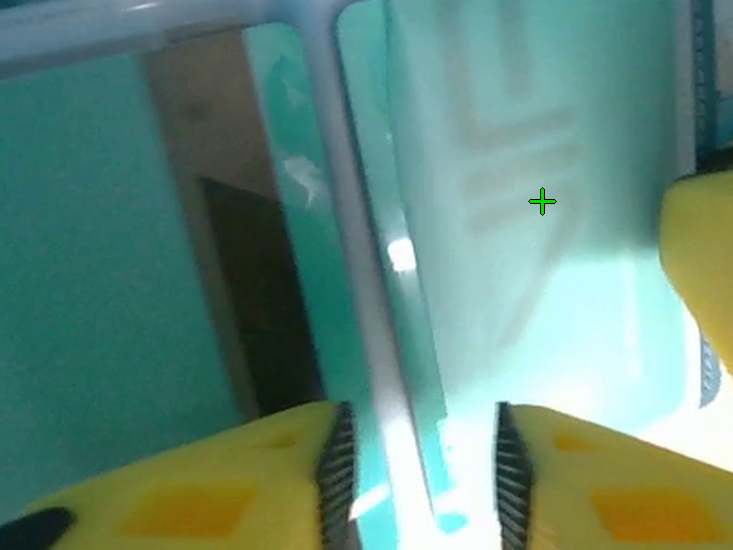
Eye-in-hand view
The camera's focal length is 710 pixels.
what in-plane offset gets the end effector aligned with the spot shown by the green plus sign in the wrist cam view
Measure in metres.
Right: 0.018 m, then up: 0.022 m

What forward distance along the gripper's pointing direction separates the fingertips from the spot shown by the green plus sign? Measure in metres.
0.027 m

